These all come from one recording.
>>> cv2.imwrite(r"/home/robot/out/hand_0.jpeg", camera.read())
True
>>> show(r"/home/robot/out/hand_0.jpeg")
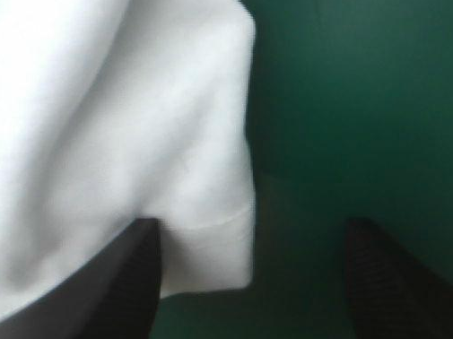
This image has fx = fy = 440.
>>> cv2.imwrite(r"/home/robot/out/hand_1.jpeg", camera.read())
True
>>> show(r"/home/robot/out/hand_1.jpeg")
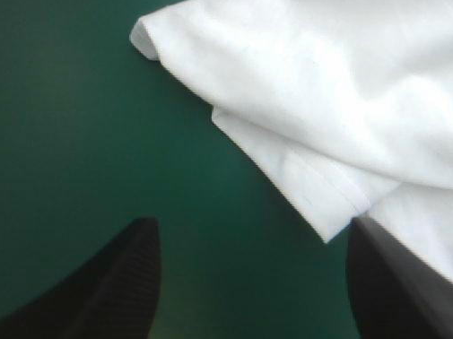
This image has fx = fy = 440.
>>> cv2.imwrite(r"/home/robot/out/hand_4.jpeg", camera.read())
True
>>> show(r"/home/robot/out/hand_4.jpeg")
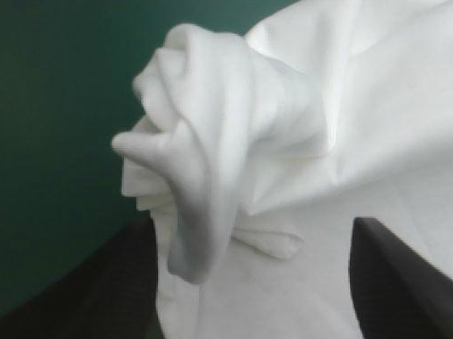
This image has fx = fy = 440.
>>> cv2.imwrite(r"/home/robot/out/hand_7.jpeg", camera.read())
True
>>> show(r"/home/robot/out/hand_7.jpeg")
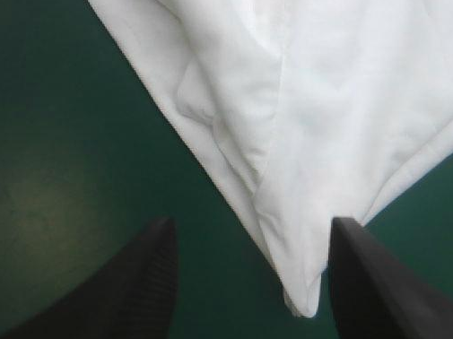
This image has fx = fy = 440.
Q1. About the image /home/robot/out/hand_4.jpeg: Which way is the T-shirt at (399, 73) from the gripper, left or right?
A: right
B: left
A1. A

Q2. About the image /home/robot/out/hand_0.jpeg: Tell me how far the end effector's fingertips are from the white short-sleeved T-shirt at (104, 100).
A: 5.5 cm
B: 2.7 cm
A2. A

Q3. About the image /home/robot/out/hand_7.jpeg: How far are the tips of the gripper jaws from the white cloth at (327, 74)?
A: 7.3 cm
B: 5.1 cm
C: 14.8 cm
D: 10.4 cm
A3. C

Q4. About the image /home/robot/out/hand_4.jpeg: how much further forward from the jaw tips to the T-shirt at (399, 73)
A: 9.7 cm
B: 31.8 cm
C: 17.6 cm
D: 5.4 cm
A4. A

